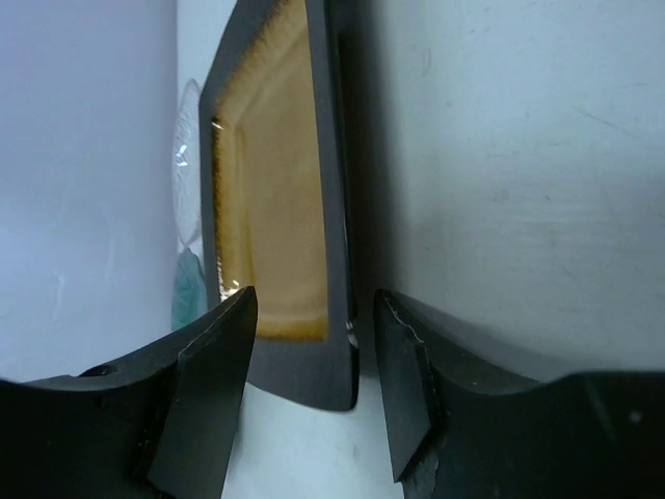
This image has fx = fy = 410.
| pixel x=341, y=64 camera range | 17.1cm |
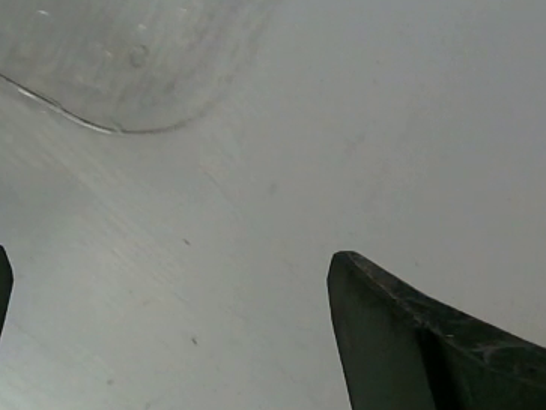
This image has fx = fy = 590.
| pixel x=283, y=263 camera range | 29.4cm |
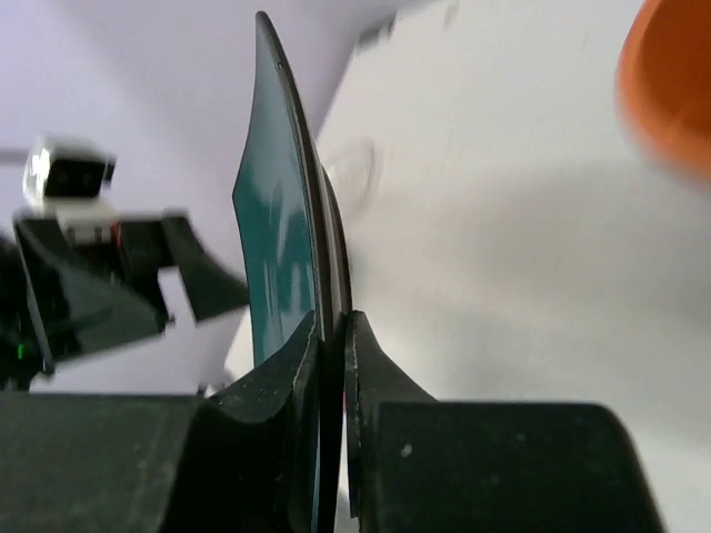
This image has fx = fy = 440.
| pixel x=123, y=60 camera range | 66.4cm |
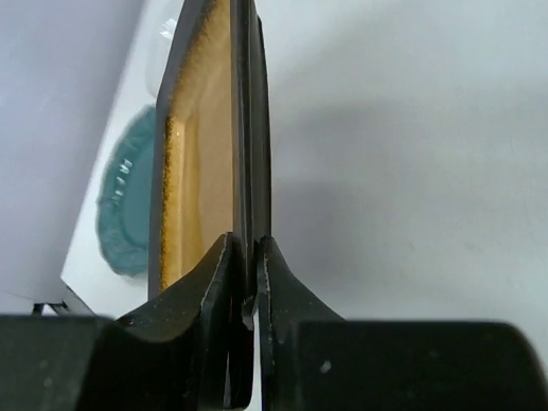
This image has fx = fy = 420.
| pixel x=165, y=107 camera range | 28.6cm |
